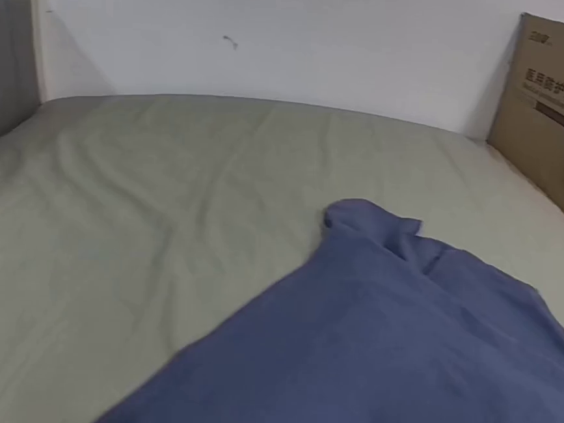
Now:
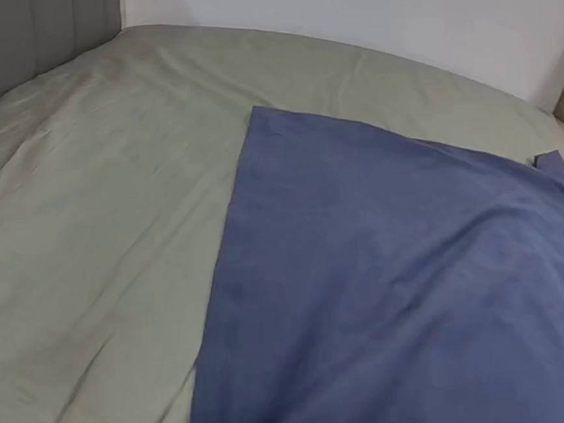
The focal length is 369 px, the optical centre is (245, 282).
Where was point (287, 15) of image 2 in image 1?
[200, 77]
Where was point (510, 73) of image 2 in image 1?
[436, 107]
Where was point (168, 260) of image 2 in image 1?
[3, 410]
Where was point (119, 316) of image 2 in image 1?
out of view
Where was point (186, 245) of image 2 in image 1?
[19, 393]
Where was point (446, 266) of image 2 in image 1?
[270, 399]
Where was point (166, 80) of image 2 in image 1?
[52, 180]
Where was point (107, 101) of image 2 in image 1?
out of view
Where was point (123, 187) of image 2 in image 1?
out of view
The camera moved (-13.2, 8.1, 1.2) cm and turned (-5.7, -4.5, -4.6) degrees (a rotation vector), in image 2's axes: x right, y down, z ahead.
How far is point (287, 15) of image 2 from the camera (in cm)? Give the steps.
In image 1: (200, 77)
Lens distortion: too large to triangulate
Depth by eye ~ 90.5 cm
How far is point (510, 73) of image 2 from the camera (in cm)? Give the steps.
In image 1: (436, 107)
Lens distortion: too large to triangulate
Depth by eye ~ 87.9 cm
